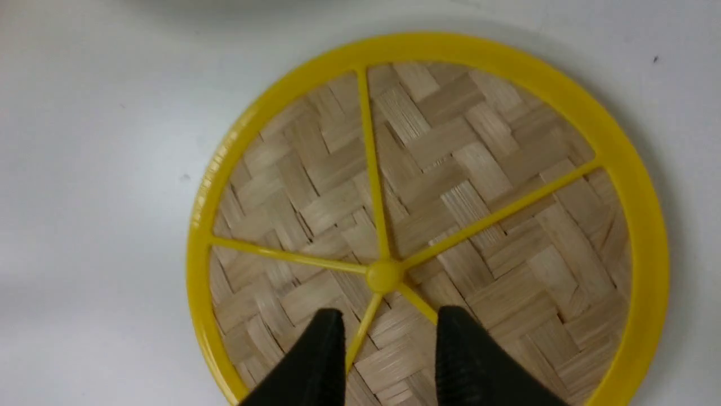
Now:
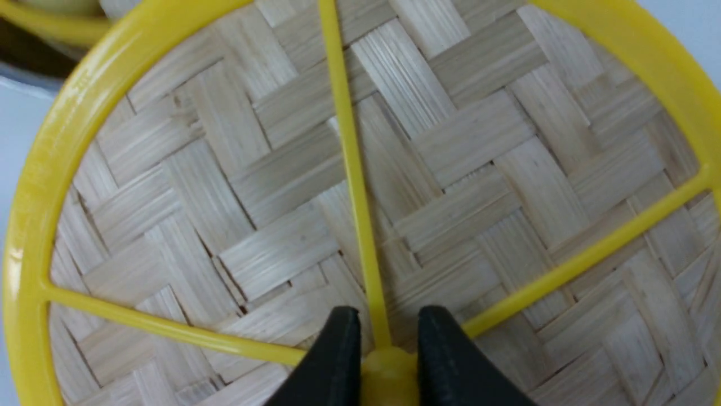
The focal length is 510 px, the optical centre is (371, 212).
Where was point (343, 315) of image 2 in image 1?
on the gripper
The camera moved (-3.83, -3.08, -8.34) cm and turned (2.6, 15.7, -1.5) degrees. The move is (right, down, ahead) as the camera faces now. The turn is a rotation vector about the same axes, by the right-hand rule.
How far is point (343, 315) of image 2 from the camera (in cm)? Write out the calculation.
In image 1: it moves with the camera, so can't triangulate
Depth by eye ≈ 10.9 cm
